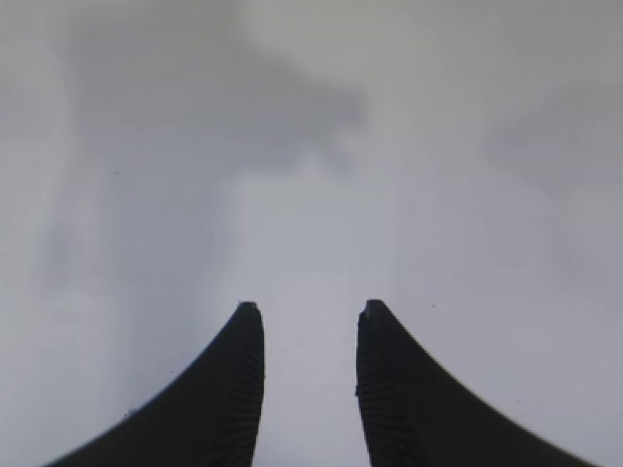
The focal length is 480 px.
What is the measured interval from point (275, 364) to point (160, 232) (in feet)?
0.350

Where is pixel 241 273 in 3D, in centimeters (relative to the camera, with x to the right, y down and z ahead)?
(-4.3, 3.5, 28.9)

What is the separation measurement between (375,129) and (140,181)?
0.143 meters

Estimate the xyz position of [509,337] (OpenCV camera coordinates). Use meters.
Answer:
(0.124, 0.077, 0.305)

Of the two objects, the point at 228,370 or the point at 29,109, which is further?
the point at 29,109

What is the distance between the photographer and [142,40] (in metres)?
0.277

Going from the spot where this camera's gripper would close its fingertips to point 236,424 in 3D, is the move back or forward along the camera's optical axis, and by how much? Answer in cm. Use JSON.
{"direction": "back", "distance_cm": 4.0}

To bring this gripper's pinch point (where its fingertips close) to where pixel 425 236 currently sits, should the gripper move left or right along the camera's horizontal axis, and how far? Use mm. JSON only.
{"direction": "right", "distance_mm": 71}

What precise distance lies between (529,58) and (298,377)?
0.242 meters

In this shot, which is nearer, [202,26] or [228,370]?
[228,370]

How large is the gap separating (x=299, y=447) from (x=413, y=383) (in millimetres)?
247

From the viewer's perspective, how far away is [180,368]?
0.290 m

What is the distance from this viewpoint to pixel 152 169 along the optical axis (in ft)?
0.924

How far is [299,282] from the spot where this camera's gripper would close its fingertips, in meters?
0.172

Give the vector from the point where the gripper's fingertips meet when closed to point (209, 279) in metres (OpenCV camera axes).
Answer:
(-0.061, 0.013, 0.167)

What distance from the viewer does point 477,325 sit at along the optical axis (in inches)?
11.92

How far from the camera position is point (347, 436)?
0.983 ft

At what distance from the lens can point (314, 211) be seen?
0.291 m

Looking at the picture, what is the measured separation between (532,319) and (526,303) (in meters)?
0.012

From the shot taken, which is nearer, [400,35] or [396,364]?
[396,364]

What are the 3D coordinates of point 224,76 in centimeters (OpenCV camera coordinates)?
(-5.2, -8.2, 28.2)

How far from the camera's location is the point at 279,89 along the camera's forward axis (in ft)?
0.934

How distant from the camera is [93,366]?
285 millimetres

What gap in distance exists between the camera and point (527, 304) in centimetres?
30.5

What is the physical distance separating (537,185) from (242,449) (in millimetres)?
269
